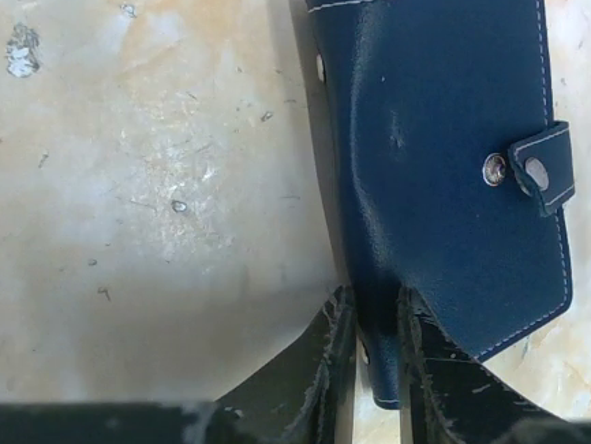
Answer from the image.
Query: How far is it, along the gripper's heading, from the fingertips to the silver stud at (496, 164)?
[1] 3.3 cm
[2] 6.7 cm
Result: 1
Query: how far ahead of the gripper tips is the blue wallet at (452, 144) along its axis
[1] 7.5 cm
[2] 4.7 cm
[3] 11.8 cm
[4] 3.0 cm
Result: 4
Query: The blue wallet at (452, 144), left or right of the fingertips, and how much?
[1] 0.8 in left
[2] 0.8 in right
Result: 2
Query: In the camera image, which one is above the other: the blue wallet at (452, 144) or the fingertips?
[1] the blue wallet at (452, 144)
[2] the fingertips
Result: 1
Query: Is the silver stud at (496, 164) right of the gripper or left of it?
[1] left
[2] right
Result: 2
